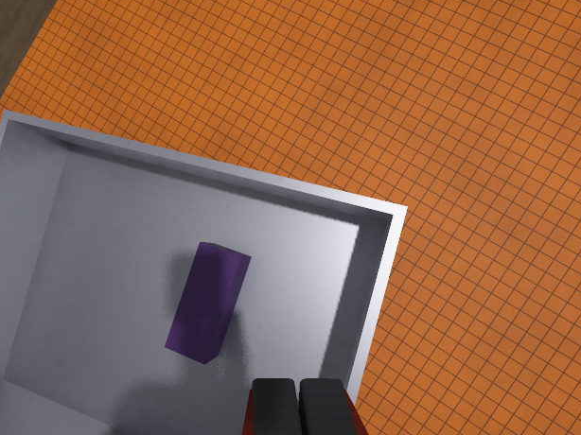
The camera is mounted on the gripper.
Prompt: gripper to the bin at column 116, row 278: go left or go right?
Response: Left

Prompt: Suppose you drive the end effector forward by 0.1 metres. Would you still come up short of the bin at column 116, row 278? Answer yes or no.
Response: Yes

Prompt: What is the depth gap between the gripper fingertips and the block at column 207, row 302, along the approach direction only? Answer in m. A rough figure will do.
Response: 0.22 metres

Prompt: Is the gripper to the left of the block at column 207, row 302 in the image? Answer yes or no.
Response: No

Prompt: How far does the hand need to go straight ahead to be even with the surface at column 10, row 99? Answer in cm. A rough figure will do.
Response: 38 centimetres

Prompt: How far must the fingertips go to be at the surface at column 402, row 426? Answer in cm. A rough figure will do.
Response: 29 centimetres

